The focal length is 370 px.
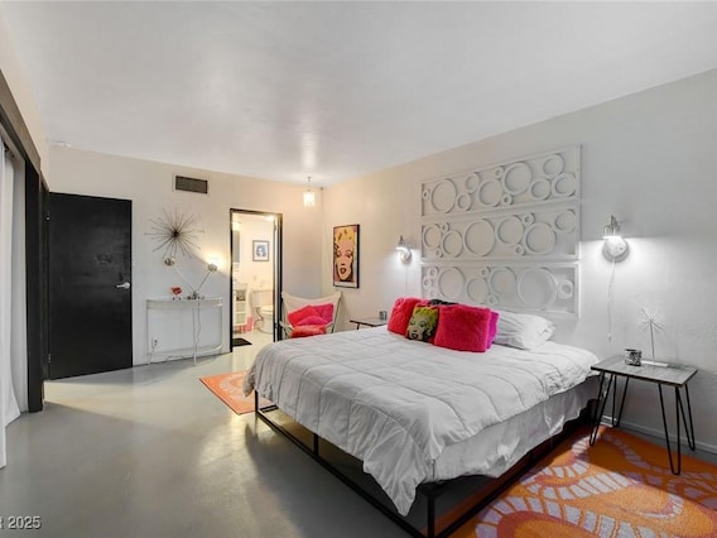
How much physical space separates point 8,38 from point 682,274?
4.63 m

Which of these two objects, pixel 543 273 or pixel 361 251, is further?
pixel 361 251

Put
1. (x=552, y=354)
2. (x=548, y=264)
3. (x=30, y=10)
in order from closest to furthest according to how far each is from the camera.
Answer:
1. (x=30, y=10)
2. (x=552, y=354)
3. (x=548, y=264)

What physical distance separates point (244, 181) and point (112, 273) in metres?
2.12

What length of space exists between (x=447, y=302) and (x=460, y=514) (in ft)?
7.47

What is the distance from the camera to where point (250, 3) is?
6.26 ft

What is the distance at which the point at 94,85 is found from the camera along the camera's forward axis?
2844mm

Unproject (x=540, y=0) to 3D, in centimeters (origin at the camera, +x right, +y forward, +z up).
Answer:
(92, 181, 135)

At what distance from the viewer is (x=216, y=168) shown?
202 inches

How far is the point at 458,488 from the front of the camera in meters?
2.13

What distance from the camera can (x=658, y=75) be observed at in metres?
2.51

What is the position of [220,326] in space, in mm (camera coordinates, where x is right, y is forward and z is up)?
(-1995, 5416, -835)

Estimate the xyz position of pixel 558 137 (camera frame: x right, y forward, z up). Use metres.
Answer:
(1.80, 3.21, 1.18)

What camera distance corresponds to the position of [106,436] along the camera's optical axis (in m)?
2.85

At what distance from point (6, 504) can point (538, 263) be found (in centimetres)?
402

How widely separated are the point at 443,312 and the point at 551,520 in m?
1.74

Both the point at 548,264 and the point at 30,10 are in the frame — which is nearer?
the point at 30,10

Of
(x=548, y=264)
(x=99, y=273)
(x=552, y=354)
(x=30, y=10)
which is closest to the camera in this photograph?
(x=30, y=10)

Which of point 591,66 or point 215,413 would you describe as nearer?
point 591,66

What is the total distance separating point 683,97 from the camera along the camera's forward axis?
254 cm

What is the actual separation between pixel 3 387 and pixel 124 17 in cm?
267

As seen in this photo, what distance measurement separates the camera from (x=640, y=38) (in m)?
2.10

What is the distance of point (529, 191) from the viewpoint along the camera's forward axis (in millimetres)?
3394
